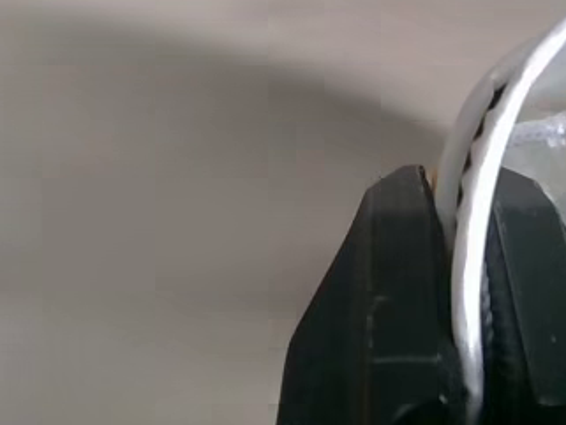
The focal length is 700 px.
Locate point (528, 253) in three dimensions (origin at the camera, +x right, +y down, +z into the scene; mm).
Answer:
(24, 4, 66)

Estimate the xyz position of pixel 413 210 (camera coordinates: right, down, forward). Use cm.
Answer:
(1.4, 0.0, 7.2)

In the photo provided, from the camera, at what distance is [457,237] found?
68mm

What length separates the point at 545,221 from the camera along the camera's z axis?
0.070 metres

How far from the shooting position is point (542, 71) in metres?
0.074

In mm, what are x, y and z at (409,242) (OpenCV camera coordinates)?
(13, 3, 68)

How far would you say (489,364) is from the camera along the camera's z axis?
0.064 metres

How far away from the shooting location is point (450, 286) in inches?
2.59

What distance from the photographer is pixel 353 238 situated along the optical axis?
71 millimetres

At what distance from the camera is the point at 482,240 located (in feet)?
0.221

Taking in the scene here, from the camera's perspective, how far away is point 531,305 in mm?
62

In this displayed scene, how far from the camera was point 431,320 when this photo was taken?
6.0 centimetres
